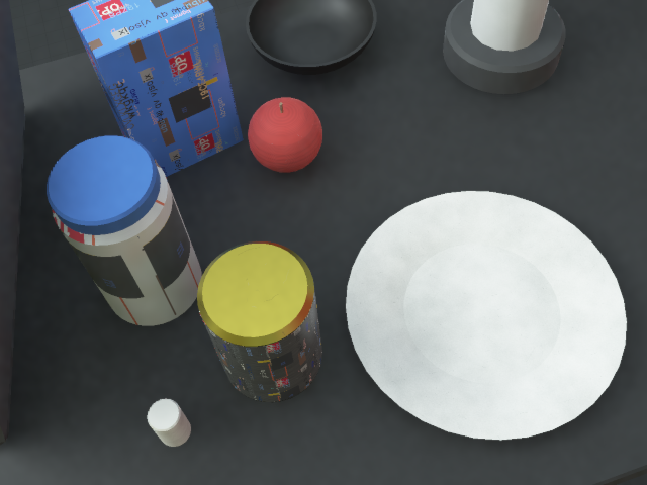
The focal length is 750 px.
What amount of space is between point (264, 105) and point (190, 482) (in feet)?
0.987

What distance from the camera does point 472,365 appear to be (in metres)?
0.543

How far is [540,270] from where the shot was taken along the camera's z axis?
0.580 metres

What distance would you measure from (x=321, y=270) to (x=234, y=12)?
313mm

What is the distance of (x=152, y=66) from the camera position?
0.547 m

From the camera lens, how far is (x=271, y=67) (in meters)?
0.711

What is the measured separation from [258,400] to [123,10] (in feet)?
0.981

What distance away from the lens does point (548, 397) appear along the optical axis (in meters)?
0.521

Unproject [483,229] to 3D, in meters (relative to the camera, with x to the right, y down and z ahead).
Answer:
(0.128, -0.010, 0.597)

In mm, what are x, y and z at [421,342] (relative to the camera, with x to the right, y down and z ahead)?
(72, 74, 554)

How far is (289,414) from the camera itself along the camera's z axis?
1.752 ft

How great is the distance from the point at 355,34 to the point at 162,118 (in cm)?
22.5

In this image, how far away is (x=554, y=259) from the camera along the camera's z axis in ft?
1.899

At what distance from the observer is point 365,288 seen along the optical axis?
570 mm

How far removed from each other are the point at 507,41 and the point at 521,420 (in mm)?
328

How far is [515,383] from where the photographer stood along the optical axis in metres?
0.533

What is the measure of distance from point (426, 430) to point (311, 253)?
0.550 feet

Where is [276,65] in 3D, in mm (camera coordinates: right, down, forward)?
(-43, -160, 674)
